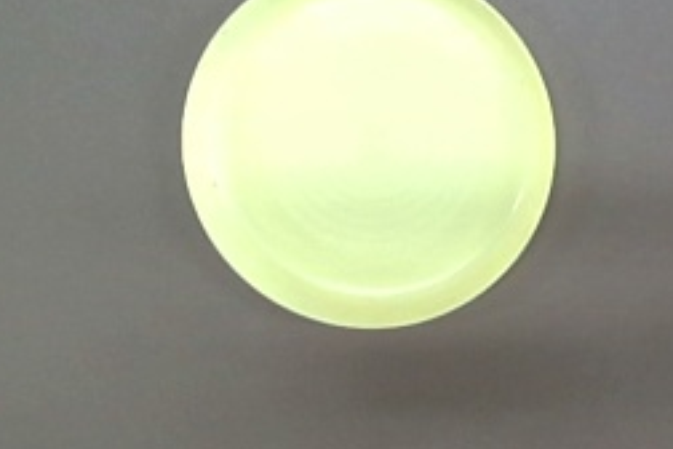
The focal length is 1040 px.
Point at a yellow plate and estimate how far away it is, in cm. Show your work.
Pixel: (372, 148)
Opposite edges: (204, 225), (533, 60)
Apparent size = sqrt((533 - 204)**2 + (225 - 60)**2) = 368 px
Actual size ~ 18.6 cm
Distance from the camera = focal length * actual size / apparent size = 1040 * 18.6 / 368 = 52.6 cm
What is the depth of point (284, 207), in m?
0.534
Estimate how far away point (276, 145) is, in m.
0.528
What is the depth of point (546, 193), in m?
0.528
